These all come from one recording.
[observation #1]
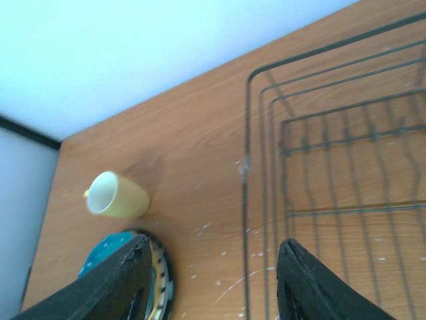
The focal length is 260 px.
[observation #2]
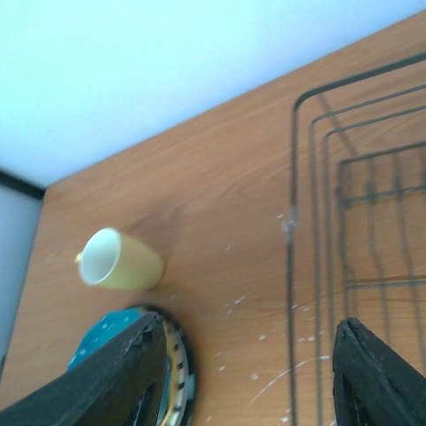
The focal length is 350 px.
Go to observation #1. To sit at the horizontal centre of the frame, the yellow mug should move right.
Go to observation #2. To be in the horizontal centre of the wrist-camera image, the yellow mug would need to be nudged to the right.
